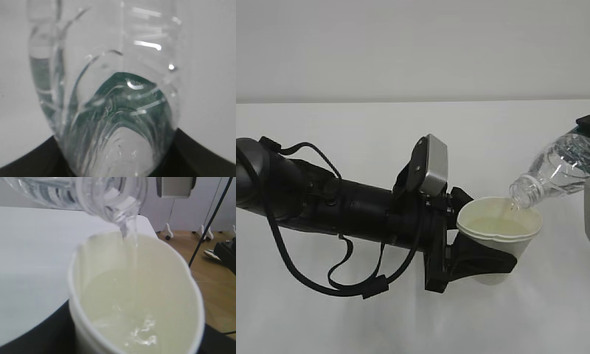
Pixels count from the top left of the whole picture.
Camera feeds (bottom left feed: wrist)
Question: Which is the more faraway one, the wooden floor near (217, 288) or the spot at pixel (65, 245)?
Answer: The wooden floor near (217, 288)

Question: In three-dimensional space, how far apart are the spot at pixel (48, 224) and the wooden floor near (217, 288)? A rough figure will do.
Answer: Around 147 centimeters

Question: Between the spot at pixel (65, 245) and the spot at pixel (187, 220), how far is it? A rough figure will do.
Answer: Around 211 centimeters

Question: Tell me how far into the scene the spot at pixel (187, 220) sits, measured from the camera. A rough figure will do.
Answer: Around 221 centimeters

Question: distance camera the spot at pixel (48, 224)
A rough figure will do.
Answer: Around 44 centimeters

